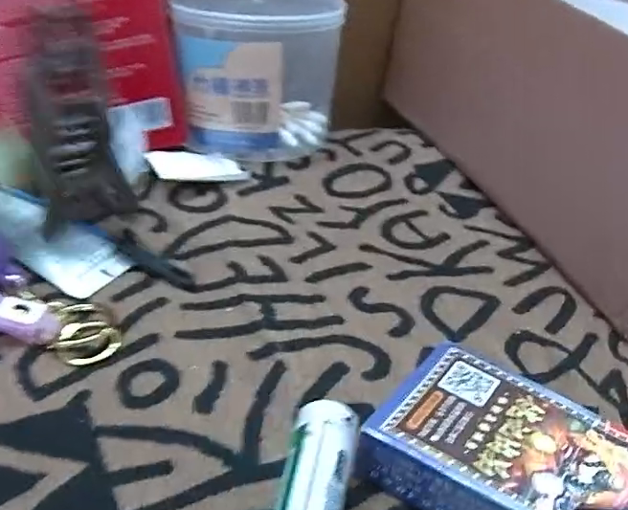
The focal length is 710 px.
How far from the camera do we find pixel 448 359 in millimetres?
231

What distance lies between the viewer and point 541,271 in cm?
33.1

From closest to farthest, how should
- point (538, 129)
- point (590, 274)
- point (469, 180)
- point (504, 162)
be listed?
1. point (590, 274)
2. point (538, 129)
3. point (504, 162)
4. point (469, 180)

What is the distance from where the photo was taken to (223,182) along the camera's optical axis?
359 mm

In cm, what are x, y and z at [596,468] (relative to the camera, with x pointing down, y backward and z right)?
(6.0, -19.4, 8.5)

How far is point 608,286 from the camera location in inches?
11.74

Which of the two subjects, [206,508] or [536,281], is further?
[536,281]

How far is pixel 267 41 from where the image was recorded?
0.342 metres

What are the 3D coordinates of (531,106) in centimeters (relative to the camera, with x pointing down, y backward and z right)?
(-7.7, -34.2, 10.7)

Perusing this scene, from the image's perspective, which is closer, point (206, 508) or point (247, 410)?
point (206, 508)

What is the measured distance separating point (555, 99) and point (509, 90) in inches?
1.48

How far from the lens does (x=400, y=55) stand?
457mm

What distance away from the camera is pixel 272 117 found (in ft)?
1.199

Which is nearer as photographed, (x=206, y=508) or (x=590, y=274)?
(x=206, y=508)

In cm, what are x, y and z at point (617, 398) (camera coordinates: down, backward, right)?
(5.0, -25.1, 11.6)

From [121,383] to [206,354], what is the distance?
0.032m

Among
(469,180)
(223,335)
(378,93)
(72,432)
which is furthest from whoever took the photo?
(378,93)

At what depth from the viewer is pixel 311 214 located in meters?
0.345

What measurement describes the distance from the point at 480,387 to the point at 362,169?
0.192m

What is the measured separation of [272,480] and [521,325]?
0.135m

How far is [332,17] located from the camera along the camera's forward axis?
1.158 ft

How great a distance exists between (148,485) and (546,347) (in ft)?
0.538

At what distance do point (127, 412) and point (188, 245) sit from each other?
10.4 cm
